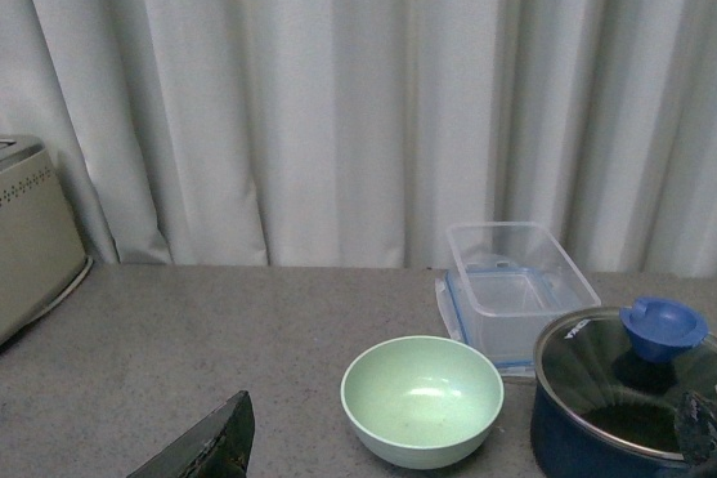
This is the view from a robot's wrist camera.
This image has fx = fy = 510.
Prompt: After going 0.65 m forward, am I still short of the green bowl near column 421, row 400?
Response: No

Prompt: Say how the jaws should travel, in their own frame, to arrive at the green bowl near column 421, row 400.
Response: 0.001 m to the left, 0.257 m down and 0.284 m forward

